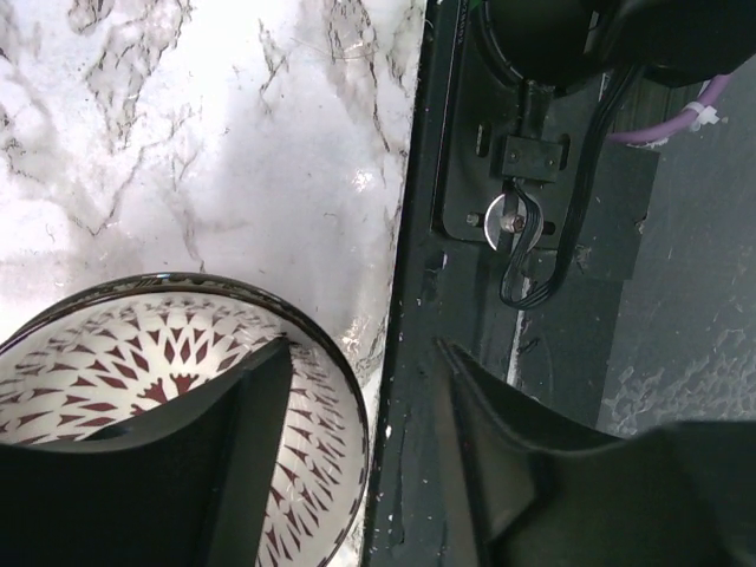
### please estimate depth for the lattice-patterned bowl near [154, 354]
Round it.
about 6 inches

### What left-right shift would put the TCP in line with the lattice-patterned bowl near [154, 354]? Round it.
left by 3 inches

